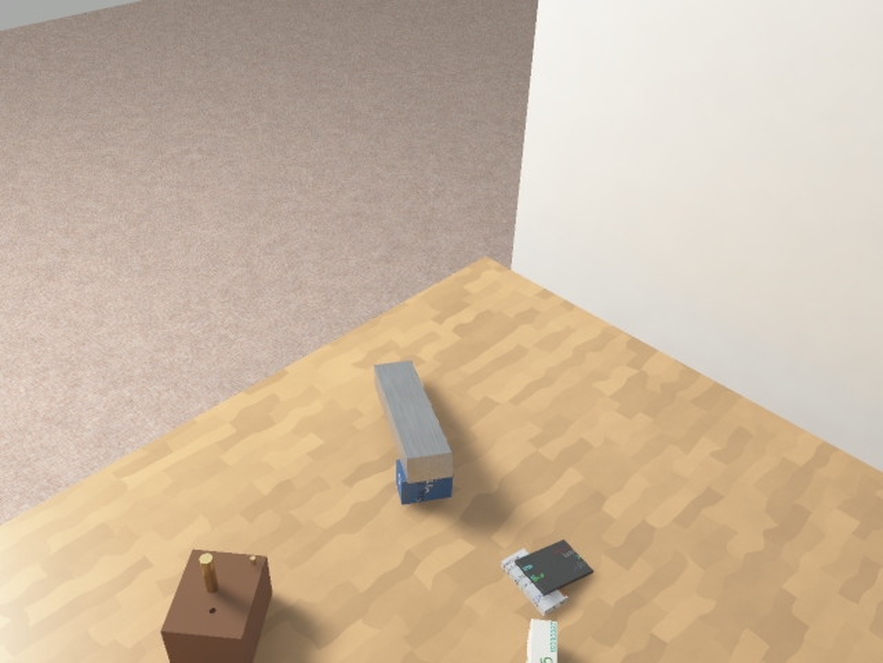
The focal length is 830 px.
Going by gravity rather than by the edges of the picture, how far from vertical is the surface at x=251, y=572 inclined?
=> About 89 deg
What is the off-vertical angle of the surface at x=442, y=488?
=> About 0 deg
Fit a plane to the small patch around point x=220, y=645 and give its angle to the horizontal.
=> About 90 deg
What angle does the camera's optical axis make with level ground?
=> About 38 deg
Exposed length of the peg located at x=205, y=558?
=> About 5 cm
